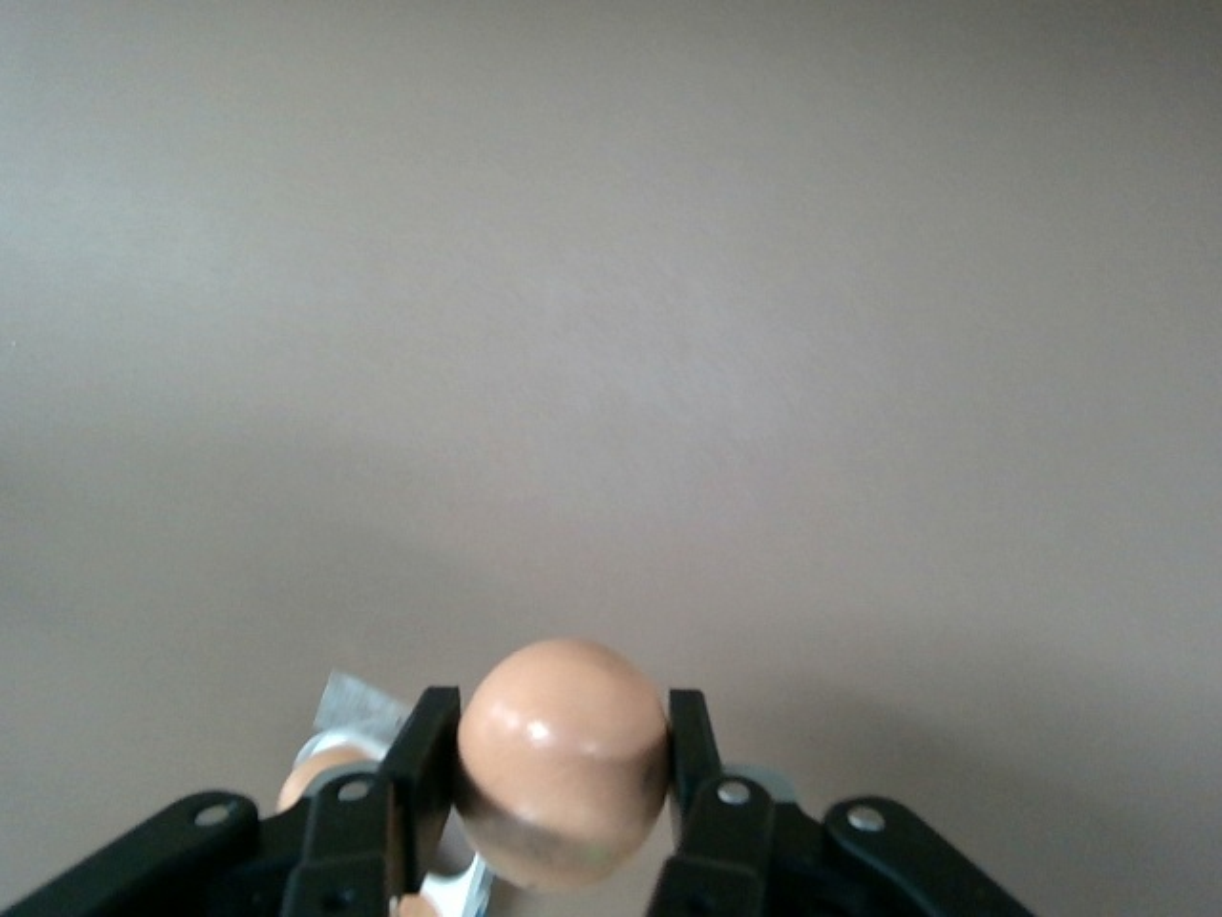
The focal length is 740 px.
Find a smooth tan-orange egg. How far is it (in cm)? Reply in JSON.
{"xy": [562, 730], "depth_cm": 12.4}
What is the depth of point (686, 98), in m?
0.339
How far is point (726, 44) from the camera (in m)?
0.335
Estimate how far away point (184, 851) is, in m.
0.101
